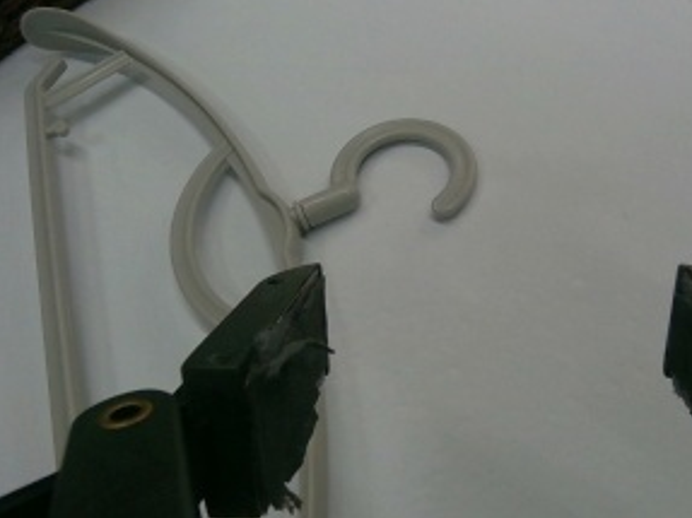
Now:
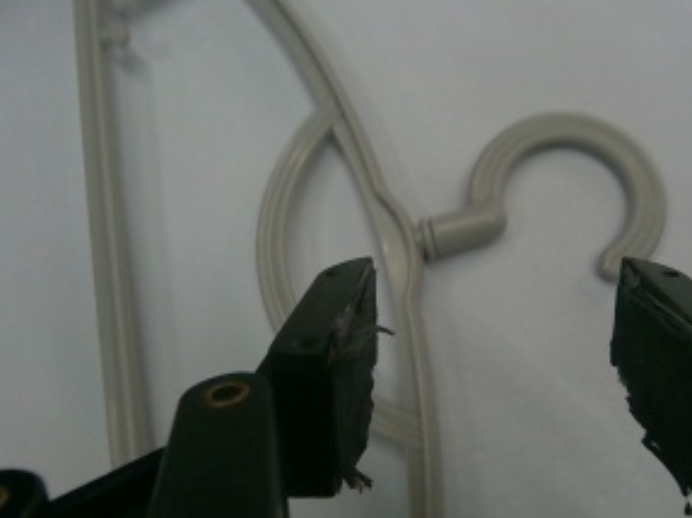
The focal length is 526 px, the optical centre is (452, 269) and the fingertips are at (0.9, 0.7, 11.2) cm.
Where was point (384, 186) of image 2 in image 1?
[266, 186]
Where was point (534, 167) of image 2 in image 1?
[381, 158]
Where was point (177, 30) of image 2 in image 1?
[108, 124]
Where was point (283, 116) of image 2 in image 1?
[189, 162]
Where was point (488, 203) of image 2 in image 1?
[344, 182]
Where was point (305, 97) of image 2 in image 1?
[204, 144]
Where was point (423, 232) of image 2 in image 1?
[296, 210]
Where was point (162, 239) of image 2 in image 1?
[97, 264]
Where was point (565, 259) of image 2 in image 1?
[408, 214]
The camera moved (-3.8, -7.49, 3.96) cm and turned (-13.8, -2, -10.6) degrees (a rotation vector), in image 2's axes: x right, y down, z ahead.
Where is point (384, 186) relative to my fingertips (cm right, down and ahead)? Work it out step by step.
Same point in image 1: (266, 186)
Lens distortion: small
Corrected for the turn = (266, 186) rotated by (13.8, 2, 10.6) degrees = (304, 16)
Shift in y = 16 − 186 = -170 px
Pixels from centre = 16 − 269 = -253 px
Depth = (focal length × move down − pixels from centre × move ahead) ÷ shift = (526 × (-7.49) − (-253) × 3.96) ÷ (-170) = (-3939.74 − (-1001.88)) ÷ (-170) = -2937.86 ÷ (-170) = 17.3 cm
Right of the camera = (x − centre x) × depth ÷ focal length = (384 − 452) × 17.3 ÷ 526 = -2.2 cm
Down from the camera = (y − centre y) × depth ÷ focal length = (186 − 269) × 17.3 ÷ 526 = -2.7 cm
From the fingertips = (right, down, depth) − fingertips = (-2.2, -2.7, 17.3) − (0.9, 0.7, 11.2) = (-3.1, -3.4, 6.1) cm
Between the fingers? no
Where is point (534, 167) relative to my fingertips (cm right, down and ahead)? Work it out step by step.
Same point in image 1: (381, 158)
Lens distortion: small
Corrected for the turn = (381, 158) rotated by (13.8, 2, 10.6) degrees = (430, 6)
Shift in y = 6 − 167 = -161 px
Pixels from centre = 6 − 269 = -263 px
Depth = (focal length × move down − pixels from centre × move ahead) ÷ shift = (526 × (-7.49) − (-263) × 3.96) ÷ (-161) = (-3939.74 − (-1041.48)) ÷ (-161) = -2898.26 ÷ (-161) = 18.0 cm
Right of the camera = (x − centre x) × depth ÷ focal length = (534 − 452) × 18.0 ÷ 526 = 2.8 cm
Down from the camera = (y − centre y) × depth ÷ focal length = (167 − 269) × 18.0 ÷ 526 = -3.5 cm
From the fingertips = (right, down, depth) − fingertips = (2.8, -3.5, 18.0) − (0.9, 0.7, 11.2) = (1.9, -4.2, 6.8) cm
Between the fingers? no
